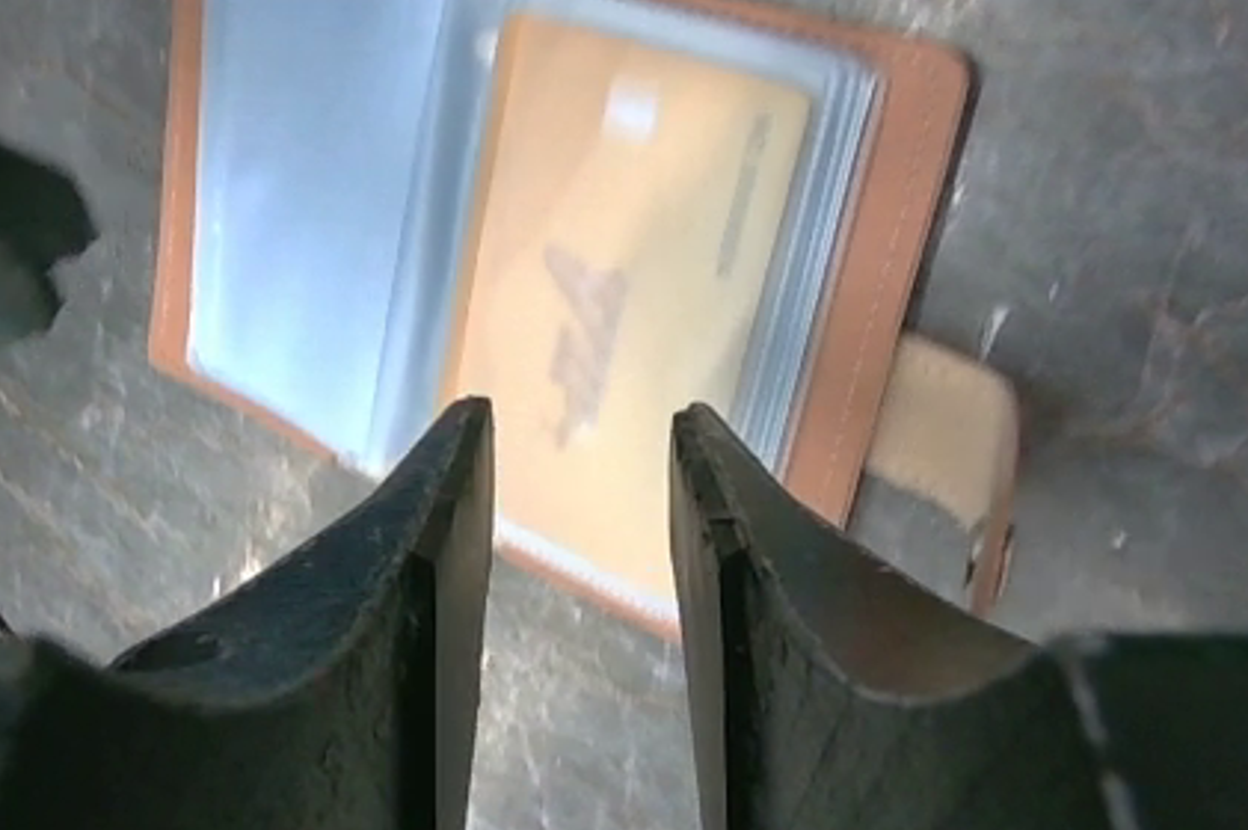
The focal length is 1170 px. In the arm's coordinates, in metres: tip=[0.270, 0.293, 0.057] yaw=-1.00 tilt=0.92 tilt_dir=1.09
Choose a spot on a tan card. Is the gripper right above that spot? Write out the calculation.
Tan card: pixel (635, 161)
Spot straight below the gripper: (717, 376)
Gap right in the picture ≈ -0.014 m
Gap up in the picture ≈ 0.034 m
Picture right, in the arm's axes = (cos(yaw), sin(yaw)) = (cos(-1.00), sin(-1.00)) = (0.540, -0.841)
Picture up, in the arm's axes = (-sin(yaw), cos(yaw)) = (0.841, 0.540)
Move = gap right * picture right + gap up * picture up = -0.014 * (0.540, -0.841) + 0.034 * (0.841, 0.540) = (0.021, 0.030) m
Goal = tip + move = (0.270, 0.293) + (0.021, 0.030) = (0.291, 0.323) m
Distance to move = sqrt(0.021^2 + 0.030^2) = 0.037 m
Lined up (within 0.02 m)? 0.037 >= 0.02, so no
